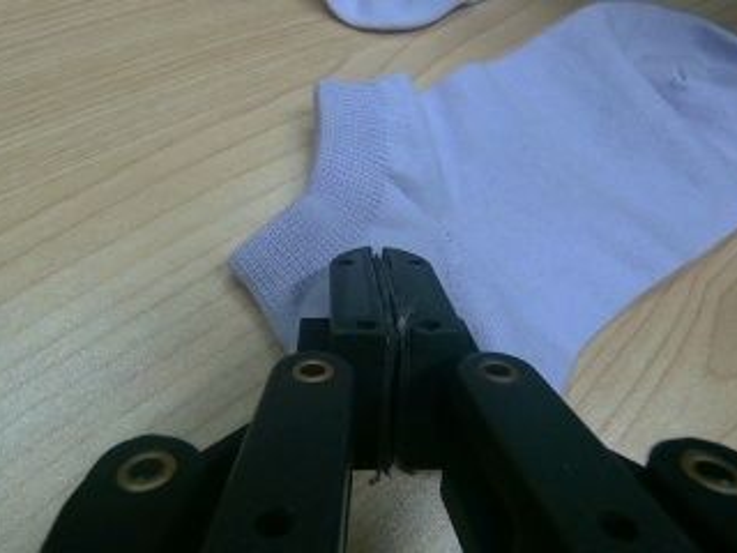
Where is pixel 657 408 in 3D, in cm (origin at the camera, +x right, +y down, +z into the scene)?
(6.5, 3.0, 11.8)

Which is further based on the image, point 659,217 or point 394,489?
point 659,217

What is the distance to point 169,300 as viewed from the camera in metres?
0.106

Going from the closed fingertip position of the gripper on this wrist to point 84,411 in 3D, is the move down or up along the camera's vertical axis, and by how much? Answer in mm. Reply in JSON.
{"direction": "down", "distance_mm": 19}

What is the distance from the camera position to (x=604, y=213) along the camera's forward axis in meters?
0.140

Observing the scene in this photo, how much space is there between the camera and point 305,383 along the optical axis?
0.220 feet

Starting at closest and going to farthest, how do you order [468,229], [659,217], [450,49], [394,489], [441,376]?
[441,376] → [394,489] → [468,229] → [659,217] → [450,49]

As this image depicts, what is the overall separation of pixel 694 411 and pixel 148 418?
0.120 metres

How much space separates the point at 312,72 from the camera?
14.8 centimetres

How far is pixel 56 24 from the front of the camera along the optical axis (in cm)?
13.8

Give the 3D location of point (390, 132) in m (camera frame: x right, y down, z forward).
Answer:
(0.005, -0.036, 0.126)

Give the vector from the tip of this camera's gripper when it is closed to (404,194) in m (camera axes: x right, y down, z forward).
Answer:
(0.007, -0.026, 0.000)

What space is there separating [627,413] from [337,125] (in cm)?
9.5

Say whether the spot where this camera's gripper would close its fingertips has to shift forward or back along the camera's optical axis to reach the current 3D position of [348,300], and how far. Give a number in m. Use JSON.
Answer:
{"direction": "back", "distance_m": 0.031}

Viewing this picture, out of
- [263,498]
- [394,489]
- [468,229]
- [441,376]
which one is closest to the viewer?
[263,498]

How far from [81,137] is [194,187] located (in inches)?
1.29

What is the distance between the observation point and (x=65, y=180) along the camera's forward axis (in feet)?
0.377

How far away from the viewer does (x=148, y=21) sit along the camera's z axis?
0.145m

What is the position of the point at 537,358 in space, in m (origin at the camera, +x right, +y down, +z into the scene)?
(0.033, 0.016, 0.101)

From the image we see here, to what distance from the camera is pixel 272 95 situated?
0.461ft

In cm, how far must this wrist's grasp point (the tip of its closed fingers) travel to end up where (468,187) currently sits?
4.5

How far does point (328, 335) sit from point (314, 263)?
0.022m

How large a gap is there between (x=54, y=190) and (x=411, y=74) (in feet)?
0.347

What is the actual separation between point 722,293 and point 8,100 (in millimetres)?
194

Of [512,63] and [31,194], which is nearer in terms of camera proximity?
[31,194]

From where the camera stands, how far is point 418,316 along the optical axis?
0.259 feet

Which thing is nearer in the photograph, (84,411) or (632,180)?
(84,411)
